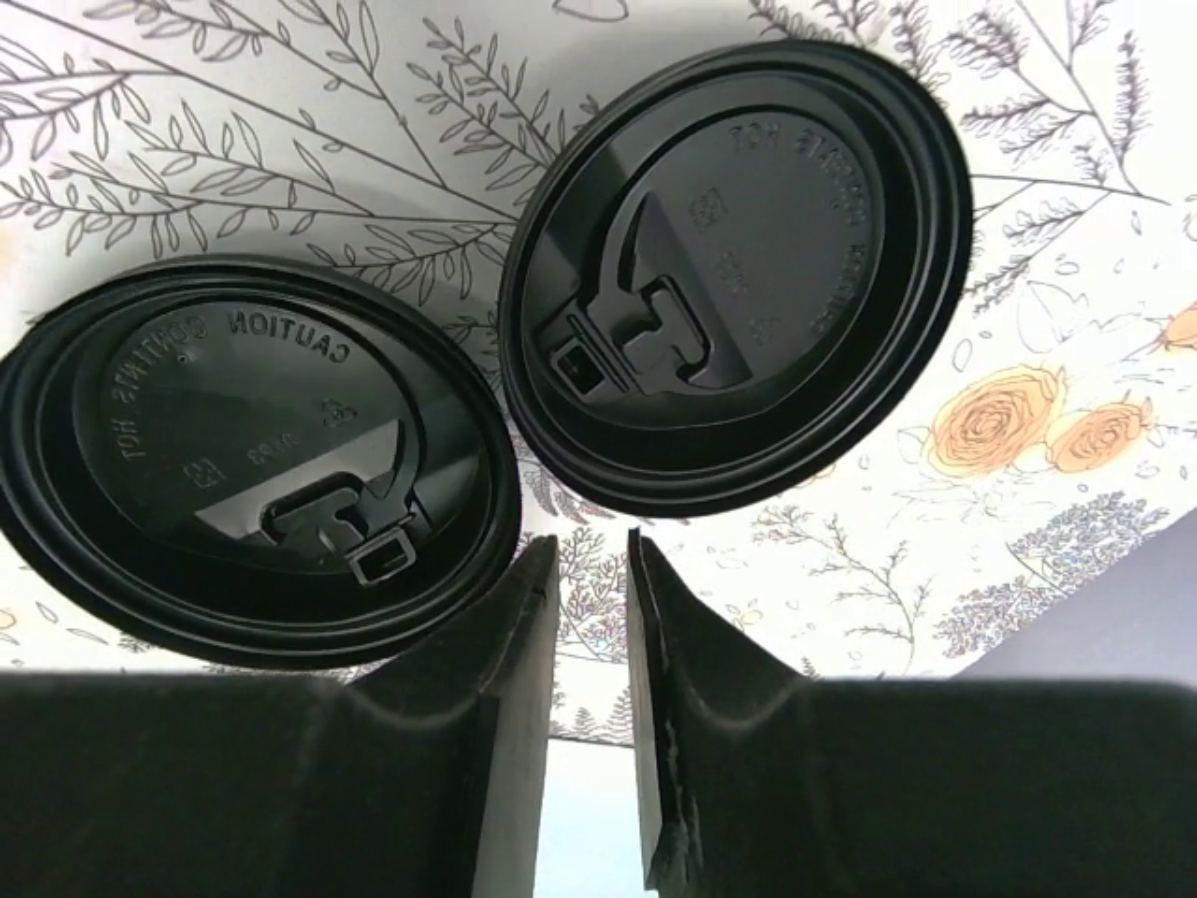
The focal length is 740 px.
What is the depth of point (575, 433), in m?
0.150
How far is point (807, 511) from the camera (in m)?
0.208
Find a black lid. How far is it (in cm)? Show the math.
Location: (737, 260)
Opposite edges: (545, 463), (919, 88)
Apparent size = sqrt((919 - 545)^2 + (463 - 88)^2) = 530 px
True size ≈ 9.2 cm
Depth = focal length * true size / apparent size = 740 * 9.2 / 530 = 12.8 cm
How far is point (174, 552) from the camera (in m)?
0.154
